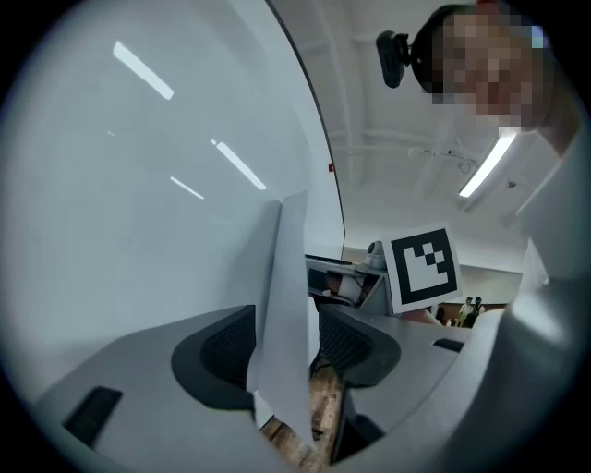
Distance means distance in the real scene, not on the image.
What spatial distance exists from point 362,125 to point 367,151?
1.363 ft

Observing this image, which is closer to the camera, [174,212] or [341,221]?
[174,212]

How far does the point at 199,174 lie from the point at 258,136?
0.268 ft

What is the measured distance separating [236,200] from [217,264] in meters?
0.059

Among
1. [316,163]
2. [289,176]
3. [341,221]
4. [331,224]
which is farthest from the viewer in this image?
[341,221]

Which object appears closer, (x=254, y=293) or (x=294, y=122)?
(x=254, y=293)

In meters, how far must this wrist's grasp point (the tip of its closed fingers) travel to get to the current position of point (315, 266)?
0.044

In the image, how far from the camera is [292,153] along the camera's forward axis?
19.6cm

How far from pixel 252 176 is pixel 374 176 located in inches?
108.82

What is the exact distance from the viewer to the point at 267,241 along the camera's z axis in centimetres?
16.8

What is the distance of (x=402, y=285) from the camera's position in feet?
0.283

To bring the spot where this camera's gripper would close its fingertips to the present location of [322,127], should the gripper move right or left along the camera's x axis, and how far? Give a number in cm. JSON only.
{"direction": "right", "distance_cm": 6.5}

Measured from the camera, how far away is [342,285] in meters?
0.134

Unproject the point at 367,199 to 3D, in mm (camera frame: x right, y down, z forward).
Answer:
(1497, -774, 2681)

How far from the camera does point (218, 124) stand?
86 millimetres

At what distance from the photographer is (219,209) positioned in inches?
4.06

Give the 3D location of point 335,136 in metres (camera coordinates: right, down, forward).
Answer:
(0.677, -1.686, 2.013)

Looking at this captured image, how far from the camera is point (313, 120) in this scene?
0.256m

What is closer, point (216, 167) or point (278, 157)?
point (216, 167)

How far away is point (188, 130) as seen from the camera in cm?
6.7

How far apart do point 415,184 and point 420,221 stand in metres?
0.949

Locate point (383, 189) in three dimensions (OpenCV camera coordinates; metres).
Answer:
(1.705, -0.895, 2.366)

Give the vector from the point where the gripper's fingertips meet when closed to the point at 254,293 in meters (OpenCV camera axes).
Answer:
(-0.056, 0.014, 0.044)

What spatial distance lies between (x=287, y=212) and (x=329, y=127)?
2541mm

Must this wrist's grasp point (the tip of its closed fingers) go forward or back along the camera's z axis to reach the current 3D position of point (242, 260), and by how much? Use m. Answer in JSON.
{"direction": "forward", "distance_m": 0.024}

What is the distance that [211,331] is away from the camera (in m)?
0.054

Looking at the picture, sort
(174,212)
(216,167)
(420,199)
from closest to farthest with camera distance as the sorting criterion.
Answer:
(174,212) < (216,167) < (420,199)
